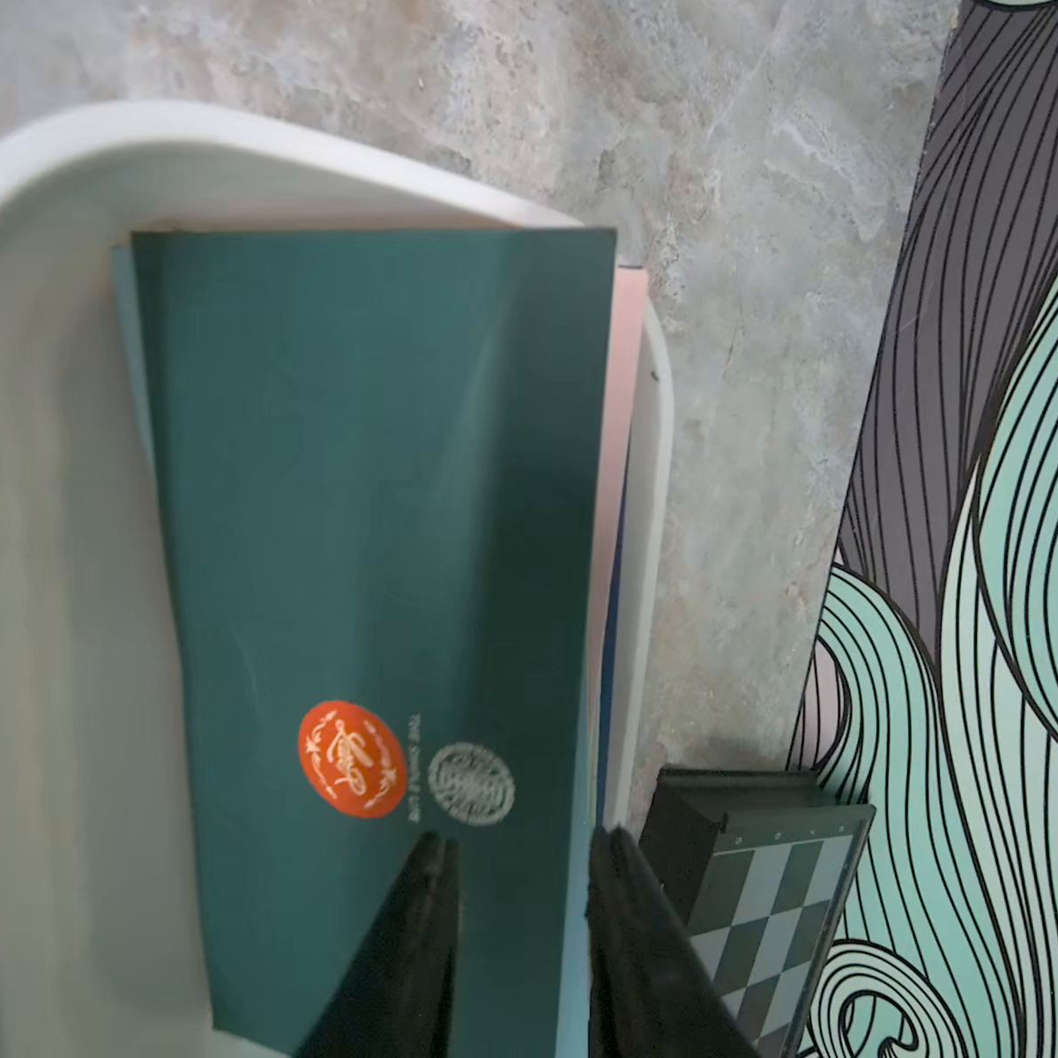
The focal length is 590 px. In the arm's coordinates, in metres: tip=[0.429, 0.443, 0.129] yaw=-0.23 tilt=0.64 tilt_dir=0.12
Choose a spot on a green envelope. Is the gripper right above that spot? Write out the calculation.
Green envelope: pixel (366, 504)
Spot straight below the gripper: (390, 713)
Gap right in the image ≈ -0.001 m
Gap up in the image ≈ 0.045 m
Image right, in the arm's axes = (cos(yaw), sin(yaw)) = (cos(-0.23), sin(-0.23)) = (0.974, -0.228)
Image up, in the arm's axes = (-sin(yaw), cos(yaw)) = (0.228, 0.974)
Move = gap right × image right + gap up × image up = -0.001 × (0.974, -0.228) + 0.045 × (0.228, 0.974) = (0.009, 0.044) m
Target = tip + move = (0.429, 0.443) + (0.009, 0.044) = (0.438, 0.487) m
Length of the move = √(0.009² + 0.044²) = 0.045 m
Lined up (within 0.02 m)? 0.045 ≥ 0.02, so no
